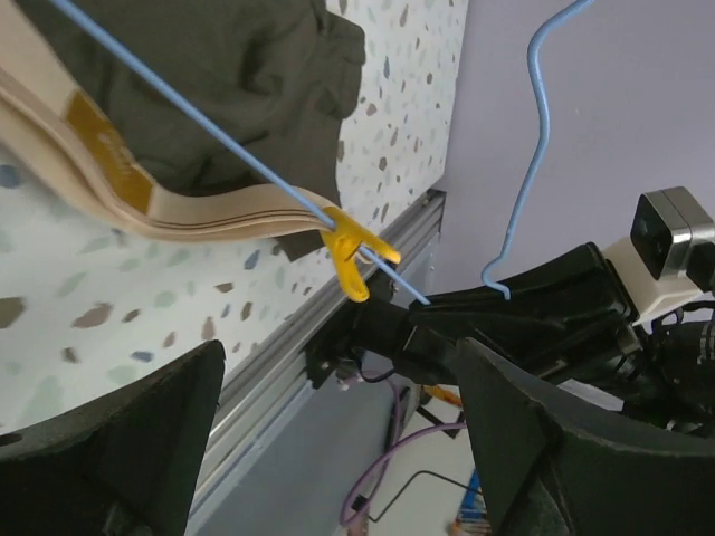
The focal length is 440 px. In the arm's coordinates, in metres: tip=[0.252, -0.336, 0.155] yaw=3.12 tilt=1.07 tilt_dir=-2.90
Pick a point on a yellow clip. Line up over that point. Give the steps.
Yellow clip: at (343, 242)
Where the gripper would land: (78, 233)
Gap right in the picture: about 0.072 m
Gap up in the picture: about -0.011 m
Picture right, in the arm's axes = (cos(yaw), sin(yaw)) = (cos(3.12), sin(3.12)) = (-1.000, 0.022)
Picture up, in the arm's axes = (-sin(yaw), cos(yaw)) = (-0.022, -1.000)
Move = gap right * picture right + gap up * picture up = 0.072 * (-1.000, 0.022) + (-0.011) * (-0.022, -1.000) = (-0.072, 0.013) m
Target = tip + move = (0.252, -0.336) + (-0.072, 0.013) = (0.180, -0.323) m
Distance to move = sqrt((-0.072)^2 + 0.013^2) = 0.073 m
Lined up to begin with (within 0.02 m)? 0.073 >= 0.02, so no
